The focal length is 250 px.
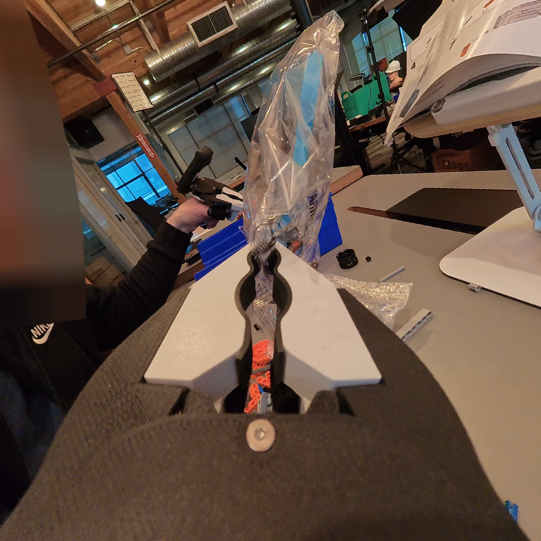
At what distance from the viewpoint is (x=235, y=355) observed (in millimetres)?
70

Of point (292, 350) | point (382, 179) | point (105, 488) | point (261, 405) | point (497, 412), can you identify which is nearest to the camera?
point (105, 488)

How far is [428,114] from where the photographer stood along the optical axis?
0.830ft

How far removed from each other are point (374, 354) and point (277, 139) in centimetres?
10.2

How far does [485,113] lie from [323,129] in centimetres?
18.3

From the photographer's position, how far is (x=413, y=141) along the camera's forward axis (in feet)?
8.94

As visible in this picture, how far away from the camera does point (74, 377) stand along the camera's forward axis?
1.106ft

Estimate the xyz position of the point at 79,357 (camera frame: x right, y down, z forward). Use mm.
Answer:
(-287, 131, 362)

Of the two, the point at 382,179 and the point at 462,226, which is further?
the point at 382,179

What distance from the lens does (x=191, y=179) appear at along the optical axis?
0.55m

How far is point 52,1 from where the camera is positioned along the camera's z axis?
2.76 m

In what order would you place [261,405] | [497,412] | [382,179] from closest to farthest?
[497,412] < [261,405] < [382,179]

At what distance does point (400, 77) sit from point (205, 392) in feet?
18.91

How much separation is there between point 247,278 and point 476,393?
0.21 m

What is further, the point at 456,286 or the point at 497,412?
the point at 456,286

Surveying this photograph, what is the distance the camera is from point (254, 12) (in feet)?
12.25

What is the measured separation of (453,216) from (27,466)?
2.058ft

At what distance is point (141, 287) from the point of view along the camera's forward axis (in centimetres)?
58.7

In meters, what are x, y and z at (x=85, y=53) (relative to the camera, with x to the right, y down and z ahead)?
(-2.615, -3.060, 3.323)

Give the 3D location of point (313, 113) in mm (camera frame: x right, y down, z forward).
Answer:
(20, -73, 114)

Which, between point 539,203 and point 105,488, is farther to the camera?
point 539,203

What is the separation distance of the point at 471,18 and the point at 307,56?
181 mm

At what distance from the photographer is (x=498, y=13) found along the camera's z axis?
169 millimetres
